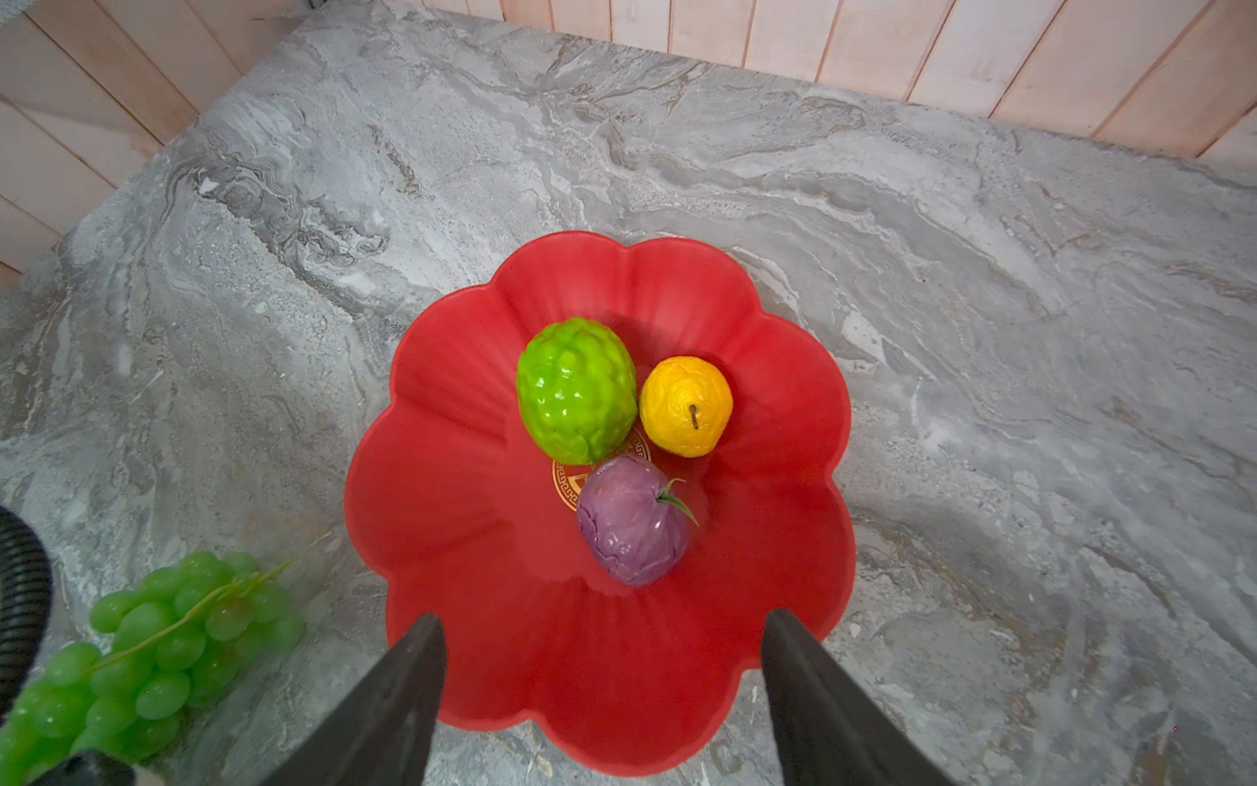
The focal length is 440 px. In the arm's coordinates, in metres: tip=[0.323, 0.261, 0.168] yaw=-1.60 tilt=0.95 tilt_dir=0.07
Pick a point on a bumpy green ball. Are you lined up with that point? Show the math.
Bumpy green ball: at (577, 390)
Going straight down, the gripper lands at: (633, 630)
Error right in the picture ≈ -0.020 m
Error up in the picture ≈ 0.096 m
Picture right, in the arm's axes = (cos(yaw), sin(yaw)) = (cos(-1.60), sin(-1.60)) = (-0.029, -1.000)
Picture up, in the arm's axes = (-sin(yaw), cos(yaw)) = (1.000, -0.029)
Move = error right * picture right + error up * picture up = -0.020 * (-0.029, -1.000) + 0.096 * (1.000, -0.029) = (0.097, 0.017) m
Target = tip + move = (0.323, 0.261) + (0.097, 0.017) = (0.420, 0.278) m
Length of the move = sqrt(0.097^2 + 0.017^2) = 0.098 m
Lined up (within 0.02 m)? 0.098 >= 0.02, so no
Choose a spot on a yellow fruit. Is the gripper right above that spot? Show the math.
Yellow fruit: at (687, 407)
Going straight down, the gripper lands at: (633, 630)
Error right in the picture ≈ 0.032 m
Error up in the picture ≈ 0.090 m
Picture right, in the arm's axes = (cos(yaw), sin(yaw)) = (cos(-1.60), sin(-1.60)) = (-0.029, -1.000)
Picture up, in the arm's axes = (-sin(yaw), cos(yaw)) = (1.000, -0.029)
Move = error right * picture right + error up * picture up = 0.032 * (-0.029, -1.000) + 0.090 * (1.000, -0.029) = (0.089, -0.035) m
Target = tip + move = (0.323, 0.261) + (0.089, -0.035) = (0.412, 0.226) m
Length of the move = sqrt(0.089^2 + (-0.035)^2) = 0.096 m
Lined up (within 0.02 m)? 0.096 >= 0.02, so no
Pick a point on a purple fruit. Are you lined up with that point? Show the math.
Purple fruit: at (633, 521)
Going straight down, the gripper lands at: (633, 630)
Error right in the picture ≈ 0.005 m
Error up in the picture ≈ 0.041 m
Picture right, in the arm's axes = (cos(yaw), sin(yaw)) = (cos(-1.60), sin(-1.60)) = (-0.029, -1.000)
Picture up, in the arm's axes = (-sin(yaw), cos(yaw)) = (1.000, -0.029)
Move = error right * picture right + error up * picture up = 0.005 * (-0.029, -1.000) + 0.041 * (1.000, -0.029) = (0.041, -0.006) m
Target = tip + move = (0.323, 0.261) + (0.041, -0.006) = (0.364, 0.255) m
Length of the move = sqrt(0.041^2 + (-0.006)^2) = 0.041 m
Lined up (within 0.02 m)? 0.041 >= 0.02, so no
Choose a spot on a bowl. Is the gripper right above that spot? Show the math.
Bowl: at (435, 477)
Going straight down, the gripper lands at: (633, 630)
Error right in the picture ≈ -0.109 m
Error up in the picture ≈ 0.074 m
Picture right, in the arm's axes = (cos(yaw), sin(yaw)) = (cos(-1.60), sin(-1.60)) = (-0.029, -1.000)
Picture up, in the arm's axes = (-sin(yaw), cos(yaw)) = (1.000, -0.029)
Move = error right * picture right + error up * picture up = -0.109 * (-0.029, -1.000) + 0.074 * (1.000, -0.029) = (0.077, 0.107) m
Target = tip + move = (0.323, 0.261) + (0.077, 0.107) = (0.400, 0.368) m
Length of the move = sqrt(0.077^2 + 0.107^2) = 0.132 m
Lined up (within 0.02 m)? 0.132 >= 0.02, so no
